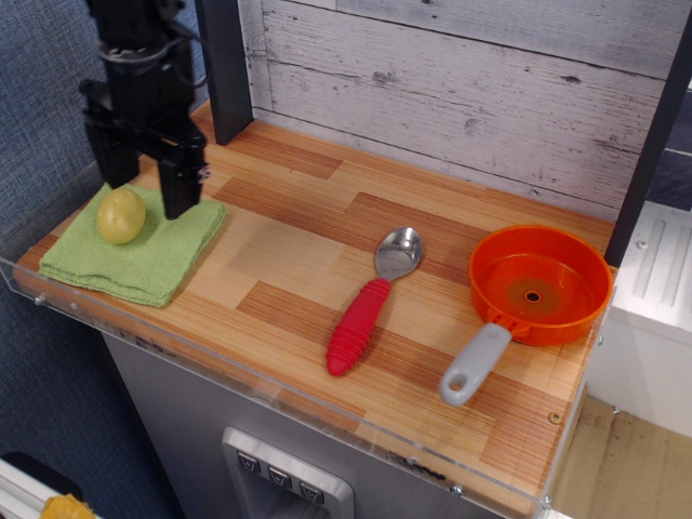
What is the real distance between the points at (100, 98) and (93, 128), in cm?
2.0
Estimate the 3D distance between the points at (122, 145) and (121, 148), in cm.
0.2
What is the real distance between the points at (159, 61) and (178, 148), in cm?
5.1
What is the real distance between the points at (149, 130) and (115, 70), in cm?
3.8
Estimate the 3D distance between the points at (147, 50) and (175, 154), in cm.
6.2
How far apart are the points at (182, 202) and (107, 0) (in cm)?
13.0
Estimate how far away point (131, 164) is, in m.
0.45
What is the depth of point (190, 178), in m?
0.41
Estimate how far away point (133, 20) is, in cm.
35.1
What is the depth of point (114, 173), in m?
0.44
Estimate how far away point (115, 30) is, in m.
0.36
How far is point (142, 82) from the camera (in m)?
0.37
